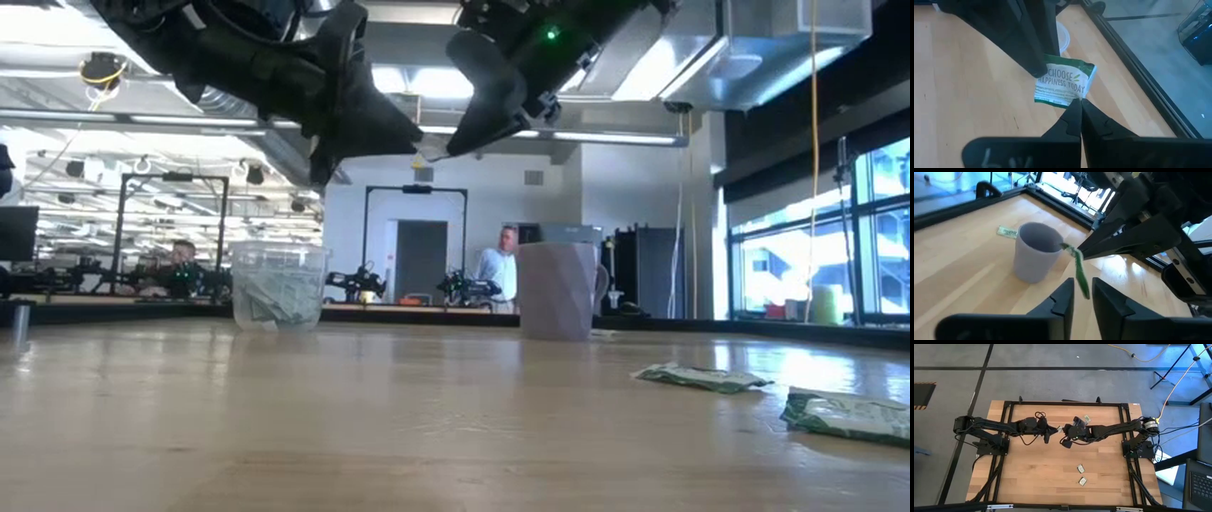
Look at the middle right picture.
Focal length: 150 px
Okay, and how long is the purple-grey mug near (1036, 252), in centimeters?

12.2 centimeters

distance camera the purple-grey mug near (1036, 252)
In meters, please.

0.248 meters

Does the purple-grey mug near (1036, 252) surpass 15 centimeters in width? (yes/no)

no

